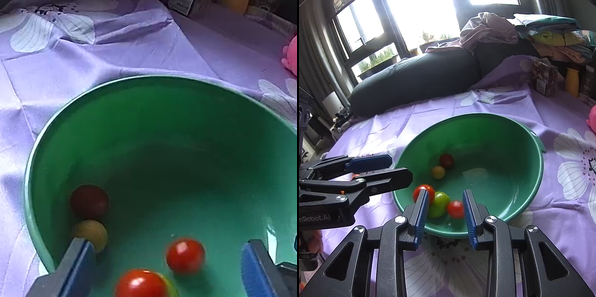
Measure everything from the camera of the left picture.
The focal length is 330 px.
the small red tomato near (185, 255) measured width:
0.03m
the green bowl near (171, 134) vs the small red tomato near (185, 255) farther:
the green bowl
d(the green bowl near (171, 134), the dark red fruit near (89, 201)):
0.09m
